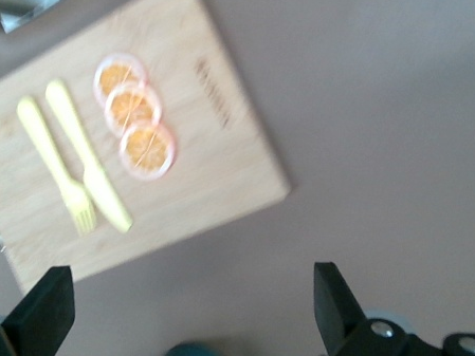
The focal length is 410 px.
- how far is the handle at <32, 119> in front of gripper along the direction its pointing
I need it in inches.
- 11.0 inches
- From the wrist camera's point of view, how high or low is the handle at <32, 119> relative to the gripper's aim, in inches?
- up 1.2 inches
- For the next grasp on the handle at <32, 119>, shift left or shift right?
- left
